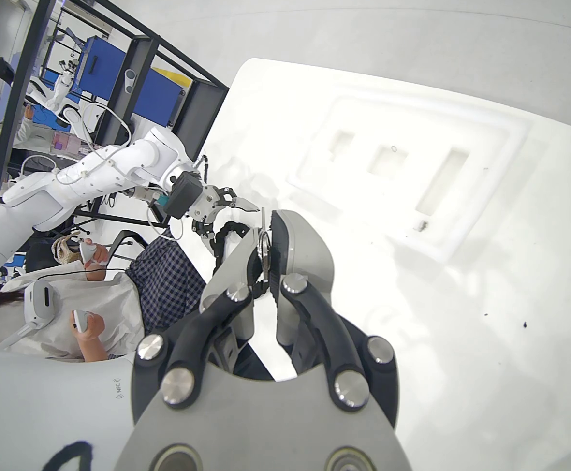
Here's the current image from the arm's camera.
The depth of the spot at pixel (333,128) is 0.429 m.
From the look of it, the spot at pixel (269,172) is 0.544 m from the camera.
The distance between the camera and the spot at pixel (357,164) comes out to 0.395 m.
The segment joining the spot at pixel (168,73) and the spot at pixel (357,164) has a length of 2.486 m.
Relative to the camera, the spot at pixel (516,137) sits at a depth of 0.277 m.
The distance of the spot at pixel (441,78) from the spot at pixel (94,232) is about 3.782 m.
The direct distance between the spot at pixel (269,172) and the spot at pixel (516,137) works out to 0.429 m.
